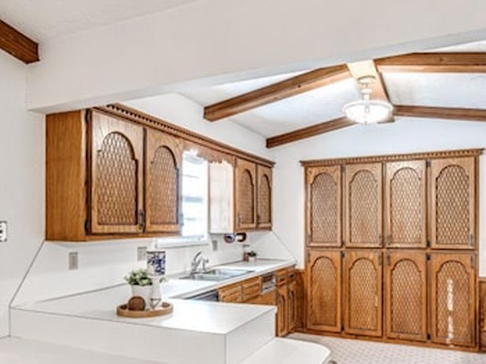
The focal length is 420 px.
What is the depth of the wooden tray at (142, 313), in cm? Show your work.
Endpoints: (115, 311), (173, 309)
True size ≈ 32.1 cm
Size in pixels = √((173 − 115)² + (311 − 309)²) = 58 px
Distance from the camera = focal length × true size ÷ size in pixels = 420 × 32.1 ÷ 58 = 232.4 cm
